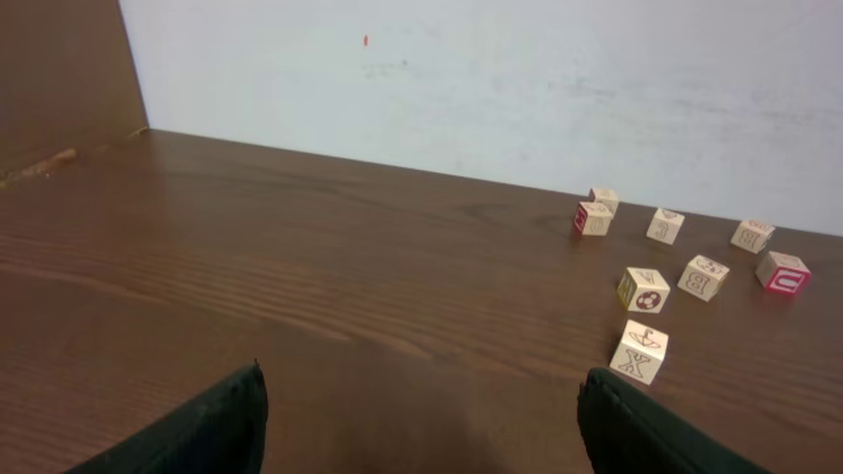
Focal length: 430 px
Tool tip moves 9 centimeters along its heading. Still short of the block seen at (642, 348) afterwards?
yes
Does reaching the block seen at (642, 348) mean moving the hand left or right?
Relative to the gripper, the block seen at (642, 348) is on the right.
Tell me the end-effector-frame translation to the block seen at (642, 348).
The fingertips will meet the block seen at (642, 348) after a gripper-frame move of 15.7 centimeters right, 13.4 centimeters down and 17.0 centimeters forward.
